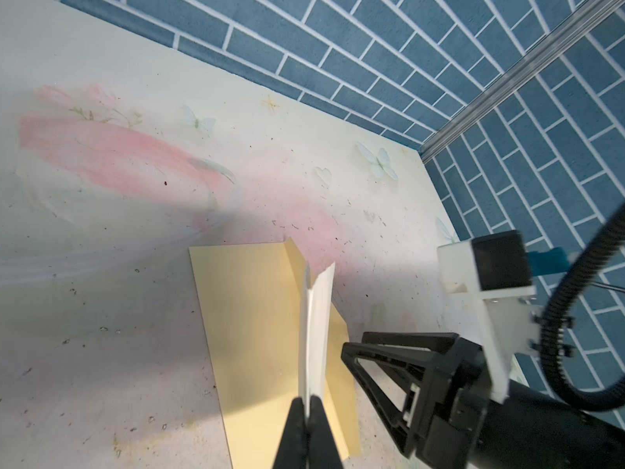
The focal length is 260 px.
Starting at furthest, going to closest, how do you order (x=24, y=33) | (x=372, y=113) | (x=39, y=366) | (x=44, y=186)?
(x=372, y=113) → (x=24, y=33) → (x=44, y=186) → (x=39, y=366)

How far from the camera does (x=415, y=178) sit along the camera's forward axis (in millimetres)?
646

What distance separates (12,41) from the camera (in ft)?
0.82

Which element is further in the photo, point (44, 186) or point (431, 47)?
point (431, 47)

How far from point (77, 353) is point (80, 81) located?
25.1 cm

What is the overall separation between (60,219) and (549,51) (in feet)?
2.72

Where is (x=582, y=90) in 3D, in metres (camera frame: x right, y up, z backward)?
(0.516, 0.255, -0.546)

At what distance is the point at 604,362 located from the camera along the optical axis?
1.606 feet

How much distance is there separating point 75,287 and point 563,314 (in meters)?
0.31

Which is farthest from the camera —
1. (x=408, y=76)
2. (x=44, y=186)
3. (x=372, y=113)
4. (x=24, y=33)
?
(x=372, y=113)

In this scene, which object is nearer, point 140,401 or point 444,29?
point 140,401

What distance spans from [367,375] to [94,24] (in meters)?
0.45

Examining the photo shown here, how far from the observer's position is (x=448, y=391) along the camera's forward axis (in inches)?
6.21

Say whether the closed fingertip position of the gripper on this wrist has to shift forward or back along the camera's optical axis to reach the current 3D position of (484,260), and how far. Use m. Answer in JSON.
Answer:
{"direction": "forward", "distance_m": 0.070}

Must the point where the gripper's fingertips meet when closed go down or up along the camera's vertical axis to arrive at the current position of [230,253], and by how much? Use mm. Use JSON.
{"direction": "up", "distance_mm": 38}

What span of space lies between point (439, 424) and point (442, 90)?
25.36 inches

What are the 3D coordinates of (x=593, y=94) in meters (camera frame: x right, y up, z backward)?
(0.524, 0.243, -0.534)

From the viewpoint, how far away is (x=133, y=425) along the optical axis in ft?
0.56

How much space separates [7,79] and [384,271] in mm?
457

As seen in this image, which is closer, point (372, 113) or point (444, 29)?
point (444, 29)

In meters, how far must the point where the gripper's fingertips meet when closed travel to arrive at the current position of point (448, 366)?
0.12

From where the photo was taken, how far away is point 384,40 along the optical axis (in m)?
0.48

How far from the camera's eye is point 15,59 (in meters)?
0.24

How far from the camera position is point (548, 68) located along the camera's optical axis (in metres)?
0.59

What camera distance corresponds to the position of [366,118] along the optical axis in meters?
0.62

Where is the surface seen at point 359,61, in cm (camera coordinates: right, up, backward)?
(8.3, 28.5, -49.7)

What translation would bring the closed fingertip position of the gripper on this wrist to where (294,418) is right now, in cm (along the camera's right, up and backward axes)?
(-0.2, 0.5, 1.3)
